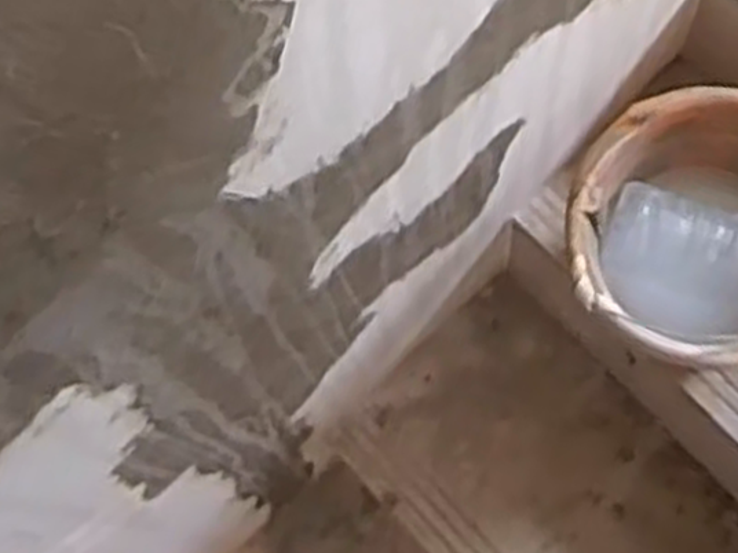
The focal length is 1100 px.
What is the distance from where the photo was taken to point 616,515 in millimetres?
1157

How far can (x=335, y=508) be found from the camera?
132.3 centimetres

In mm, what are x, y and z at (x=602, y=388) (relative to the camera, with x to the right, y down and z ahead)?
(257, 123, 1199)

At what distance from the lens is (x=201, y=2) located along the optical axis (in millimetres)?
442

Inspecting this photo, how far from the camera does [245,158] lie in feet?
1.89

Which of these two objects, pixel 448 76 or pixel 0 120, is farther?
pixel 448 76

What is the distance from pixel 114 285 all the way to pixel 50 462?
17.4cm

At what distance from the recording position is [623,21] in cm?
87.5

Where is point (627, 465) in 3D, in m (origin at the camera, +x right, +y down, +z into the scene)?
(0.276, 0.200, 1.166)

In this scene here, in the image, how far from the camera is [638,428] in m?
1.18

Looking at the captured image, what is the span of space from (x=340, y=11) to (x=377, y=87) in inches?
4.12

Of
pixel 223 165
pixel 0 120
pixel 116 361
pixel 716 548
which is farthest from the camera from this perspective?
pixel 716 548

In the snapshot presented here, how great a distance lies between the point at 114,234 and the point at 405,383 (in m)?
0.70

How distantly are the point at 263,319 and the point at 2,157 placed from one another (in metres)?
0.37

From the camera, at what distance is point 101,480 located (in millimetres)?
802

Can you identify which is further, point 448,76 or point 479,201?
point 479,201

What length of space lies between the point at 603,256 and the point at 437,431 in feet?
1.03

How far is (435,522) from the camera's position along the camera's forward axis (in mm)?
1177

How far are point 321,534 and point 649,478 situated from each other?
39.4cm

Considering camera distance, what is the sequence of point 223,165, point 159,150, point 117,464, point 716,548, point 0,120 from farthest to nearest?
point 716,548, point 117,464, point 223,165, point 159,150, point 0,120

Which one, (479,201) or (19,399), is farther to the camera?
(479,201)

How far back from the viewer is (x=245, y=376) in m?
0.87

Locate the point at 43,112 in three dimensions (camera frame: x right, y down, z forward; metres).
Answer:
(-0.123, -0.064, 0.429)
